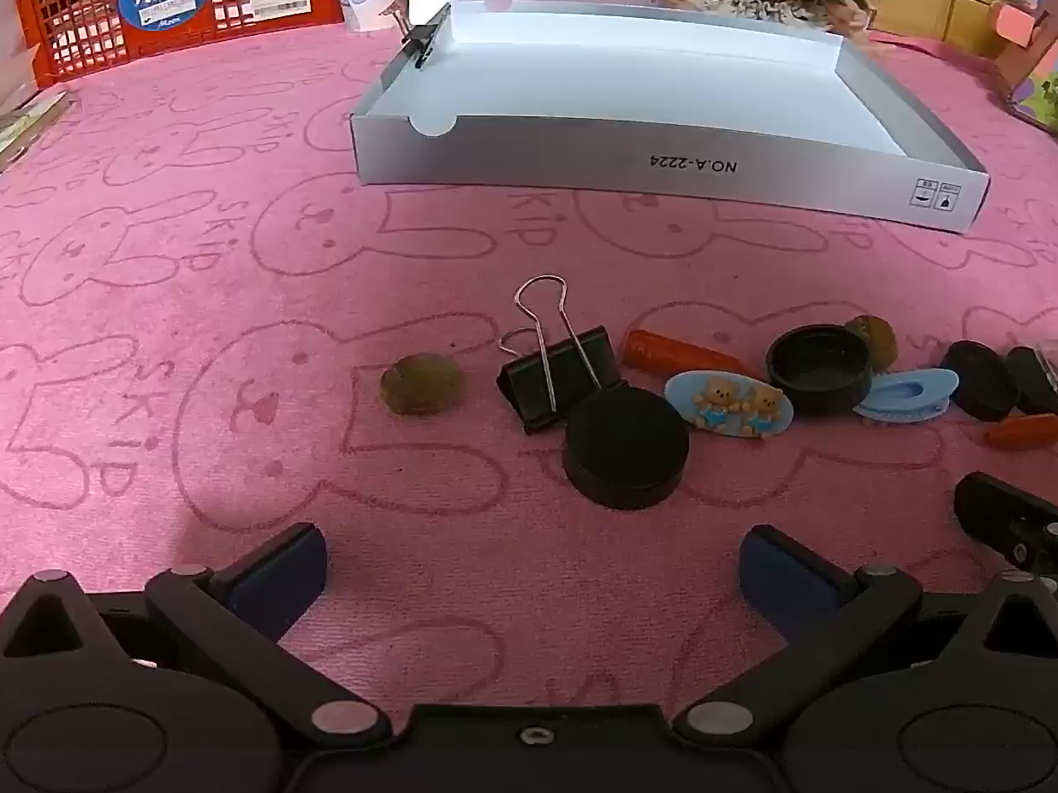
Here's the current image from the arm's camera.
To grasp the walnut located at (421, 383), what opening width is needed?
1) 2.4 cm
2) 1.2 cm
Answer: 1
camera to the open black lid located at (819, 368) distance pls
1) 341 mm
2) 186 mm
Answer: 2
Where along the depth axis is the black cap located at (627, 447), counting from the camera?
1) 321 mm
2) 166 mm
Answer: 2
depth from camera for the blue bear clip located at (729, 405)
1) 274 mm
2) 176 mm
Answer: 2
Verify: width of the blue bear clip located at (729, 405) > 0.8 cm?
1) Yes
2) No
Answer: 1
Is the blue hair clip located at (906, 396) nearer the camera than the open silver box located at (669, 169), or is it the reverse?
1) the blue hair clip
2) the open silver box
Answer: 1
